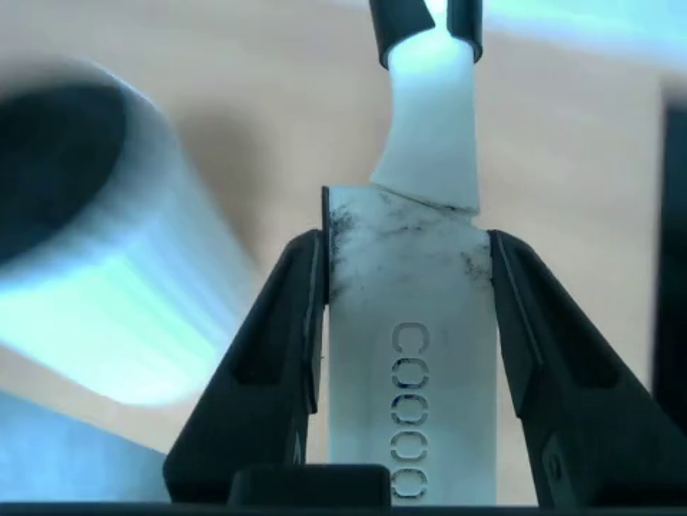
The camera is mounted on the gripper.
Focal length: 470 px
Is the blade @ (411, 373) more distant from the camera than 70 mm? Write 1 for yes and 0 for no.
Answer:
1
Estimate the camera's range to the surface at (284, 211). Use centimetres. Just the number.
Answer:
50.5
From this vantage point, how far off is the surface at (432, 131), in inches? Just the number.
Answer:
5.8
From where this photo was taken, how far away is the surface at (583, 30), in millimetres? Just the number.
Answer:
549
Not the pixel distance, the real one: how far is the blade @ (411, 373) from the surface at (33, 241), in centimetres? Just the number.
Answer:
23.9
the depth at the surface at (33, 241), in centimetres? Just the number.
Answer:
26.8
